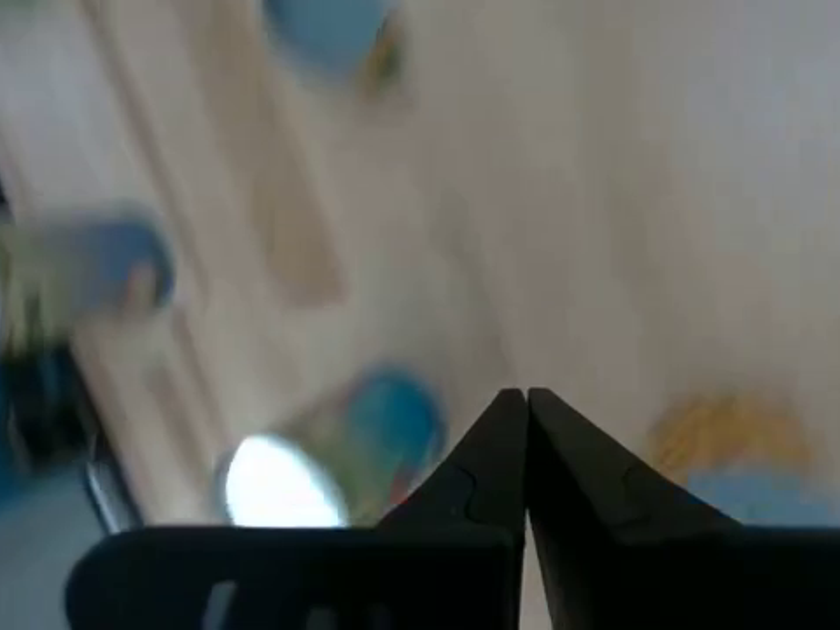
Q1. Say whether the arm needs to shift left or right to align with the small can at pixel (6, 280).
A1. left

